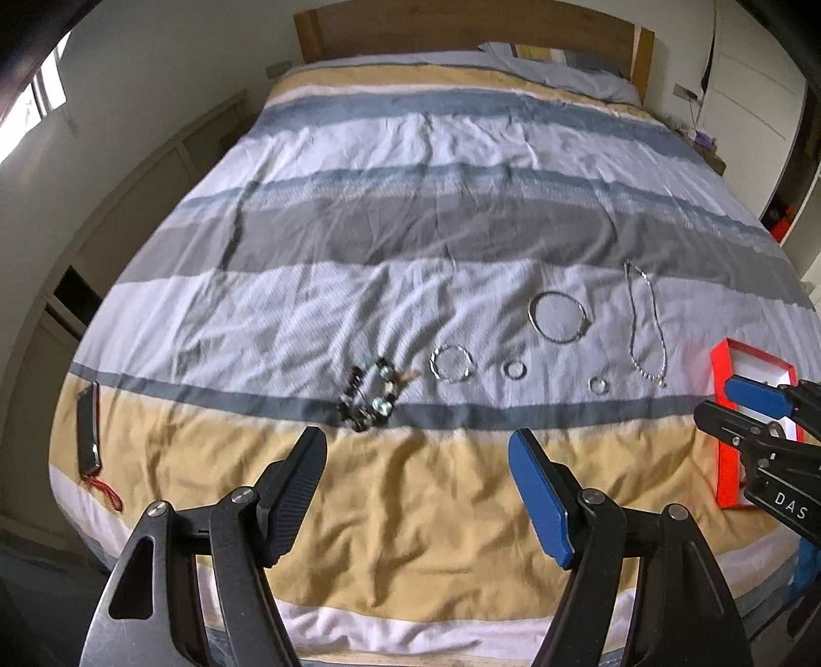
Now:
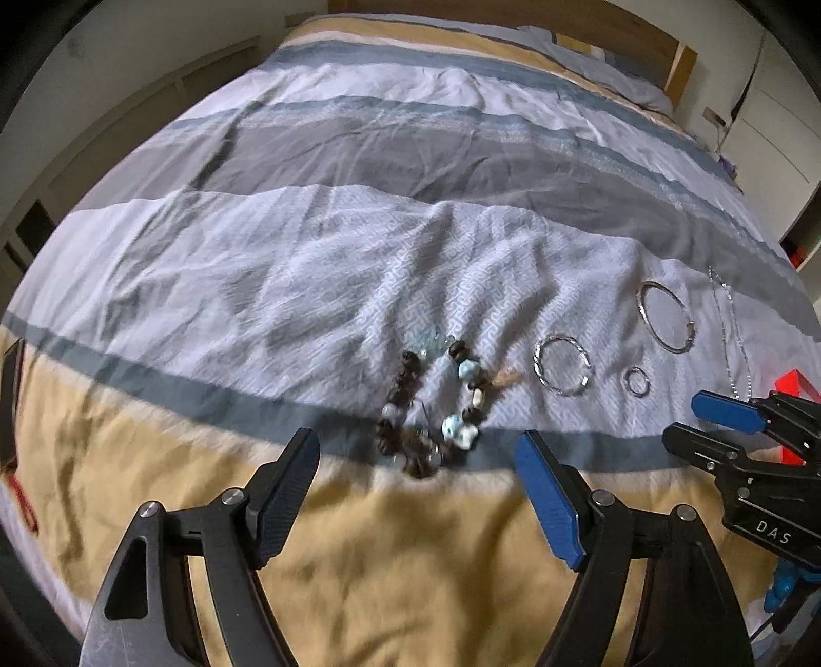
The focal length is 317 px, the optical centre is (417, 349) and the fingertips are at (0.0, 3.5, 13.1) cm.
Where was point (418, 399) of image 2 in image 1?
[359, 390]
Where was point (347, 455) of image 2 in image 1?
[323, 422]
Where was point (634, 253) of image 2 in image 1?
[530, 272]
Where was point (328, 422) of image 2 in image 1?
[314, 405]
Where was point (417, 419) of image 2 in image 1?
[359, 401]
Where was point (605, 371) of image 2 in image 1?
[485, 364]
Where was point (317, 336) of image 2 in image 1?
[308, 362]
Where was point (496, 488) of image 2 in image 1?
[401, 436]
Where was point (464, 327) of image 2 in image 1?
[386, 349]
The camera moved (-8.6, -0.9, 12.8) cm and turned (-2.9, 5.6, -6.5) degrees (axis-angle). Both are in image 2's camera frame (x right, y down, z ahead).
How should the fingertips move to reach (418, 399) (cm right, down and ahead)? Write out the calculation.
Match in image 1: (359, 390)
Lens distortion: small
Corrected for the turn = (359, 390) rotated by (2.9, -5.6, 6.5) degrees = (323, 366)
Disparity in x = 323 - 418 = -95 px
Pixels from centre = 323 - 417 = -94 px
Depth = (focal length * move right - pixels from centre * move ahead) / disparity = (317 * (-8.6) - (-94) * 12.8) / (-95) = (-2726.2 - (-1203.2)) / (-95) = -1523 / (-95) = 16.0 cm
Right of the camera = (x - centre x) * depth / focal length = (418 - 417) * 16.0 / 317 = 0.1 cm
Down from the camera = (y - centre y) * depth / focal length = (399 - 349) * 16.0 / 317 = 2.5 cm
Offset = (right, down, depth) - fingertips = (0.1, 2.5, 16.0) - (0.0, 3.5, 13.1) = (0.1, -1.0, 2.9) cm
Would the fingertips close on that exact spot? no
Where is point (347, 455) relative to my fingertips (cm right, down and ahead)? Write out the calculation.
Match in image 1: (323, 422)
Lens distortion: too large to triangulate
Depth ≈ 14.3 cm
Right of the camera ≈ -3.3 cm
Down from the camera ≈ 5.1 cm
Offset = (right, down, depth) - fingertips = (-3.3, 5.1, 14.3) - (0.0, 3.5, 13.1) = (-3.3, 1.6, 1.2) cm
Would the fingertips close on that exact spot? no
